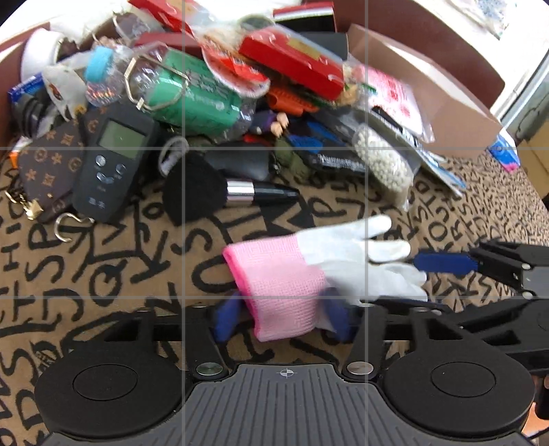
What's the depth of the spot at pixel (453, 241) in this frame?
The spot at pixel (453, 241) sits about 27 centimeters away.
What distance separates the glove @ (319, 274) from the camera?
It's about 16 centimeters away.
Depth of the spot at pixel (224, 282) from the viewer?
Close to 17 centimeters.
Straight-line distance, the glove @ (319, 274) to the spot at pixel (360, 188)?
roughly 14 centimeters
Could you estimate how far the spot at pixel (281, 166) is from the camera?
Approximately 24 centimeters.
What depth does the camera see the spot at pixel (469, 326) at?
10 centimeters, roughly.
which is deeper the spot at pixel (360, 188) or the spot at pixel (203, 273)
The spot at pixel (360, 188) is further away.
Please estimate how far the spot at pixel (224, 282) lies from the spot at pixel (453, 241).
I'd say 27 centimeters.
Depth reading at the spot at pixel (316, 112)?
Looks like 27 centimeters.
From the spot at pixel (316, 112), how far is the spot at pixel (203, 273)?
Roughly 21 centimeters in a straight line.
